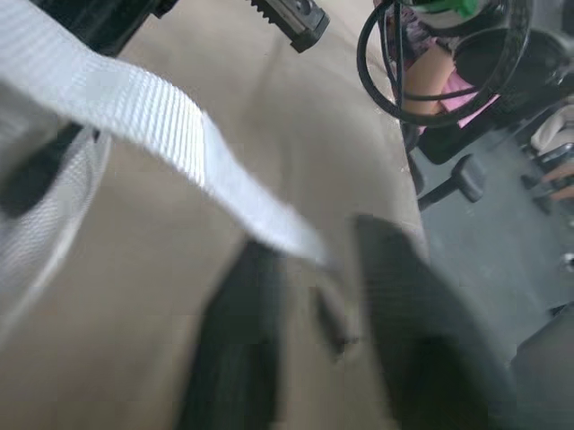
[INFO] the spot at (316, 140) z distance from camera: 0.217 m
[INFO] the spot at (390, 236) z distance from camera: 0.080 m
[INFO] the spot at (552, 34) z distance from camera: 0.206 m
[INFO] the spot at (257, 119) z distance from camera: 0.193 m
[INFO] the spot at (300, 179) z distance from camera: 0.189 m
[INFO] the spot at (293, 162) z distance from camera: 0.193 m
